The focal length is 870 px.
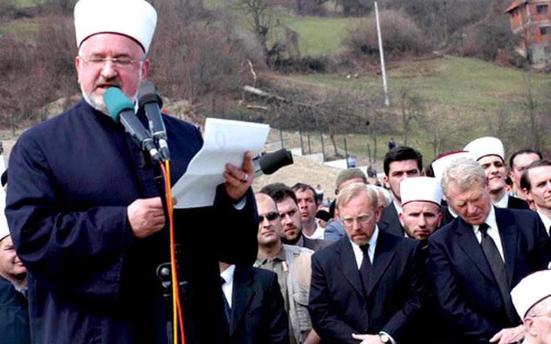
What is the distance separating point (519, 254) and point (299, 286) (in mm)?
1657

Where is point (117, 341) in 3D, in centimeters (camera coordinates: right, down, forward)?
(-64, 68, 349)

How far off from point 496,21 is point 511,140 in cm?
4384

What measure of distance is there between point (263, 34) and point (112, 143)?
62.4m

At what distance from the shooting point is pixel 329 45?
69875mm

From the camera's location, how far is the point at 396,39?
70375mm

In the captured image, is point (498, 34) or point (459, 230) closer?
point (459, 230)

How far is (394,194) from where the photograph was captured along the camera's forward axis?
7559mm

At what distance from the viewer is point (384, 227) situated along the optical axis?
723 cm

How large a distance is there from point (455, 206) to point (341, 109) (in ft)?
134

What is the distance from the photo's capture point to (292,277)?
21.6 feet

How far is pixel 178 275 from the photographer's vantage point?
3.31 m

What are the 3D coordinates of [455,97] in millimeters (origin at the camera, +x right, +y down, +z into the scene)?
(11575, -4805, 55594)

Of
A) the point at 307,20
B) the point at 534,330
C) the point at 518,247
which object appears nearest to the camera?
the point at 534,330

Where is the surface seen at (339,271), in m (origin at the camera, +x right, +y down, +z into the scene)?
(0.44, 0.69, 6.02)

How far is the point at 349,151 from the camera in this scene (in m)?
40.5

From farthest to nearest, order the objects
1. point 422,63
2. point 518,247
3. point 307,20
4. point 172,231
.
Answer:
point 307,20 > point 422,63 > point 518,247 > point 172,231

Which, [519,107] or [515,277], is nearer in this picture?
[515,277]

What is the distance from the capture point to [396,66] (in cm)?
6750

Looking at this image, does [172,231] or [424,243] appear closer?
[172,231]

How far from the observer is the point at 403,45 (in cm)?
7069

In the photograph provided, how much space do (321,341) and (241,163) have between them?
316 centimetres

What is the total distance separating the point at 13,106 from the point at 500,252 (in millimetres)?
40873
